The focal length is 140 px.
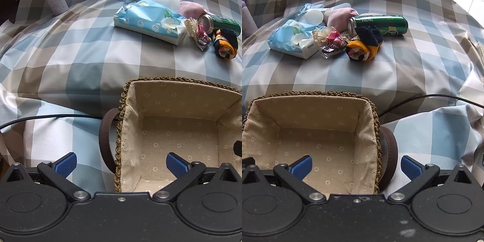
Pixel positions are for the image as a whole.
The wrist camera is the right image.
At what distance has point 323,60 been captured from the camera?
0.247 m

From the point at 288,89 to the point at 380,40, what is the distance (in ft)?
0.647

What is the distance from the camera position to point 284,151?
0.823ft

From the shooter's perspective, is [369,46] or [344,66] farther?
[344,66]

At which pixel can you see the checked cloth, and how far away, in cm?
[391,78], 23.7 cm

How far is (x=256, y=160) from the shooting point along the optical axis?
19.4cm

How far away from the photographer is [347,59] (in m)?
0.247

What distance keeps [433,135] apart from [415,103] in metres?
0.098

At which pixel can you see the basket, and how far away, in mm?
(309, 95), 204 mm

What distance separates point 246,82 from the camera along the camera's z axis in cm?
22.5

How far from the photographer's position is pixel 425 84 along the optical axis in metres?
0.240

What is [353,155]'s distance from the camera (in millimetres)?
260

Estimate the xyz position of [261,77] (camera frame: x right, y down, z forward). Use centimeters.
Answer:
(-21.7, -9.5, 23.0)

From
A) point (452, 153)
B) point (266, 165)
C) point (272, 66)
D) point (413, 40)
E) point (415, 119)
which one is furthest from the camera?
point (413, 40)

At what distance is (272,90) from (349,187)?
0.234 meters

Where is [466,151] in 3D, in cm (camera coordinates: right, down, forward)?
(13.9, 4.0, 14.5)

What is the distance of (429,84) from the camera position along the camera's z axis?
9.53 inches

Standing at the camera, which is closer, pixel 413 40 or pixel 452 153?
pixel 452 153

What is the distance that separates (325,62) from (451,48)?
34.9cm
